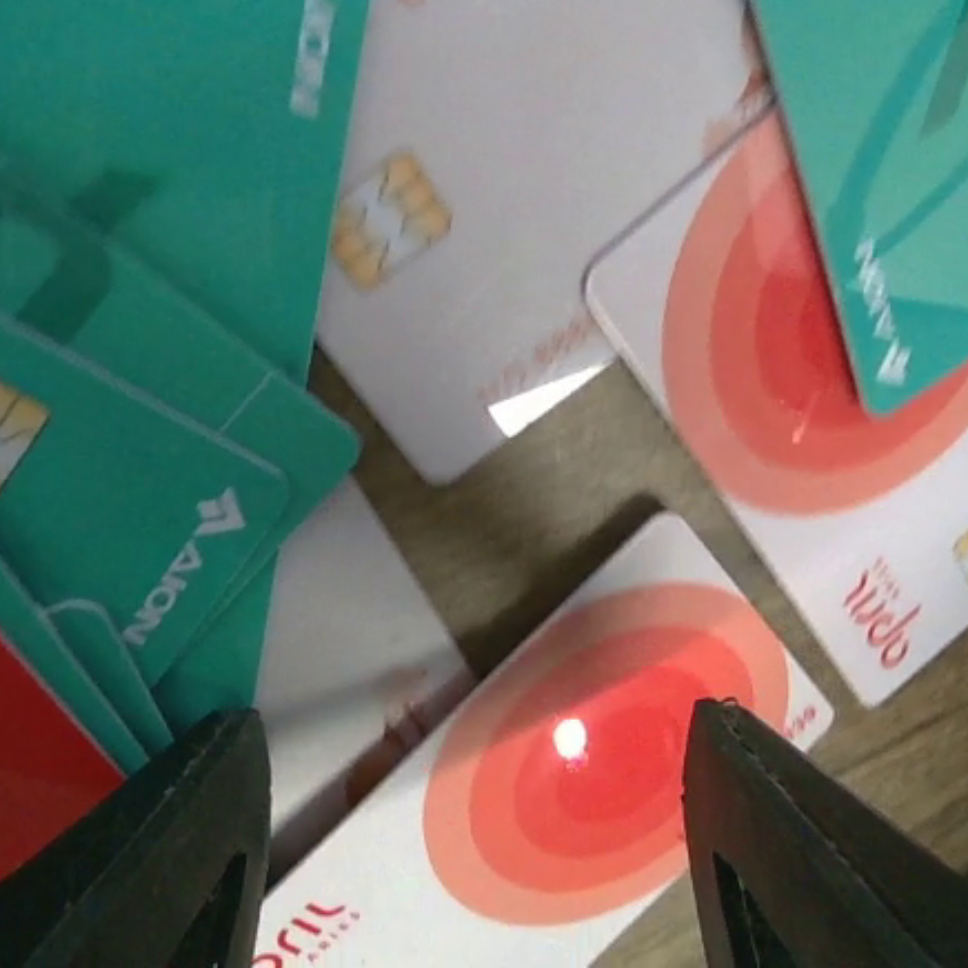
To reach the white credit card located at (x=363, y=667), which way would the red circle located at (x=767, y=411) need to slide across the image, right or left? left
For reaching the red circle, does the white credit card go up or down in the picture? up
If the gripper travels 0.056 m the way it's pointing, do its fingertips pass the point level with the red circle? yes
